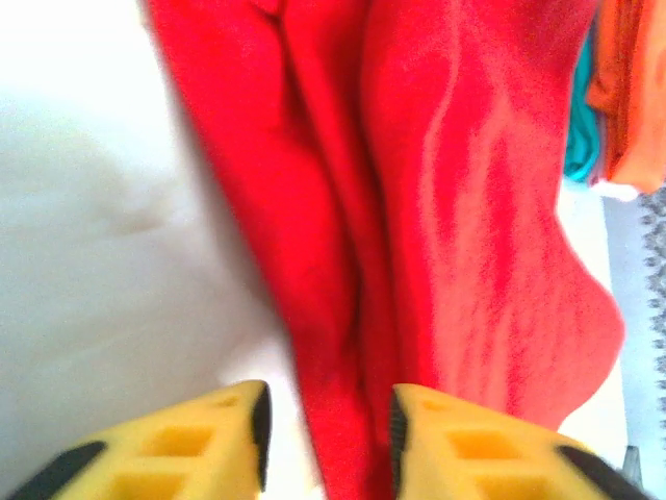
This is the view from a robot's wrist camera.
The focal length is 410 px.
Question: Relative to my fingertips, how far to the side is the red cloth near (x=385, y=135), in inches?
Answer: 0.6 in to the right.

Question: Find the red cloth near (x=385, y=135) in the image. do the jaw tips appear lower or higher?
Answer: Lower.

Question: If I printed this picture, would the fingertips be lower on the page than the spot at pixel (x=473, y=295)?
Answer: Yes.

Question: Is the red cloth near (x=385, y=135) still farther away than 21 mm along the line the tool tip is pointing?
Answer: Yes.

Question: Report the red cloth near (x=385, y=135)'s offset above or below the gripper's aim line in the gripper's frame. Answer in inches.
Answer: 2.1 in up.

